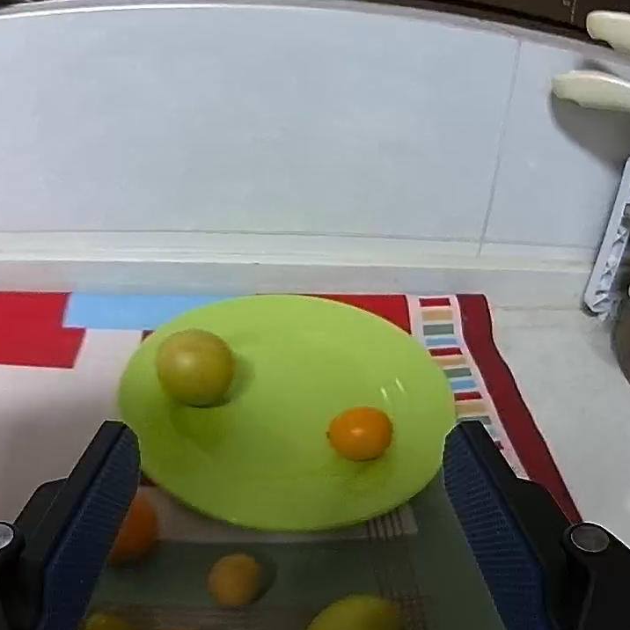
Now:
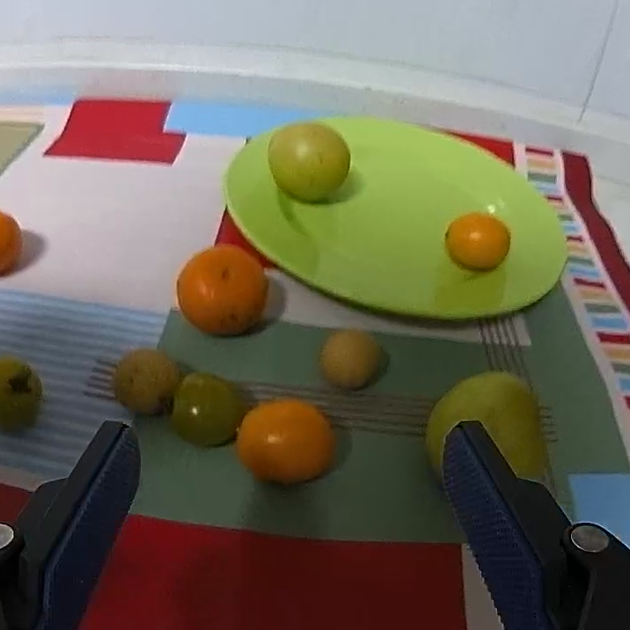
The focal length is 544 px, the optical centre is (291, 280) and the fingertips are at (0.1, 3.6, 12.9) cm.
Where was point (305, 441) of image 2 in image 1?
out of view
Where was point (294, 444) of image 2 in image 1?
out of view
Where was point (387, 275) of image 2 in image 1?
[273, 485]
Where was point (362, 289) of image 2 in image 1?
[249, 506]
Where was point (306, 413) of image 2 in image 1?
out of view
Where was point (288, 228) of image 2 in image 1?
[179, 441]
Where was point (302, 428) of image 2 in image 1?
out of view
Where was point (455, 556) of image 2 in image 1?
out of view
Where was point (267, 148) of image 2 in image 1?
[155, 357]
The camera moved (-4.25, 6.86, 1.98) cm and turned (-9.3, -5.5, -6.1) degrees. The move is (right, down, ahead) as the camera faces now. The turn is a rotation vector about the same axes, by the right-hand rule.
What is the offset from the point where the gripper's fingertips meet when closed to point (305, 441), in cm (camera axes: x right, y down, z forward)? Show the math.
In image 1: out of view, so can't triangulate
Depth: about 18.5 cm
Right of the camera = (x - centre x) * depth / focal length = (305 - 291) * 18.5 / 544 = 0.5 cm
Down from the camera = (y - centre y) * depth / focal length = (441 - 280) * 18.5 / 544 = 5.5 cm
From the fingertips = (right, down, depth) - fingertips = (0.5, 5.5, 18.5) - (0.1, 3.6, 12.9) = (0.4, 1.9, 5.6) cm
Would the fingertips close on that exact spot? no
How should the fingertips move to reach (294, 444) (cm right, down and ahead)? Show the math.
In image 1: out of view, so can't triangulate
Depth: about 18.4 cm
Right of the camera: about 0.1 cm
Down from the camera: about 5.8 cm
From the fingertips = (right, down, depth) - fingertips = (0.1, 5.8, 18.4) - (0.1, 3.6, 12.9) = (0.0, 2.2, 5.5) cm
Would the fingertips close on that exact spot? no
